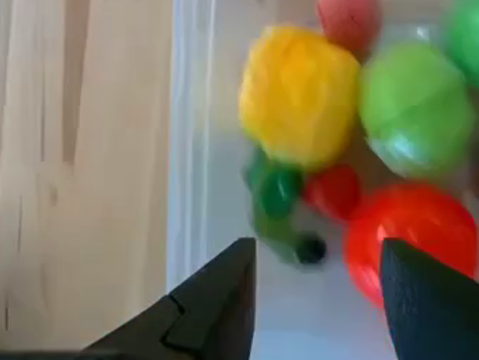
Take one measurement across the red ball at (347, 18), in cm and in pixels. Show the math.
True size ≈ 2.8 cm
Opposite edges: (319, 18), (381, 18)
Size in pixels = 381 - 319 = 62 px
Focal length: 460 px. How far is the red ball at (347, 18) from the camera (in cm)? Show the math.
Depth = focal length * true size / size in pixels = 460 * 2.8 / 62 = 20.8 cm
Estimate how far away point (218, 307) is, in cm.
7.0
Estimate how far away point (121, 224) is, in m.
0.23
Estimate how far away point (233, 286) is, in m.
0.08
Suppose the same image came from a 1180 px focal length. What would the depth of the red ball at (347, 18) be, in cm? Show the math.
Depth = focal length * true size / size in pixels = 1180 * 2.8 / 62 = 53.3 cm
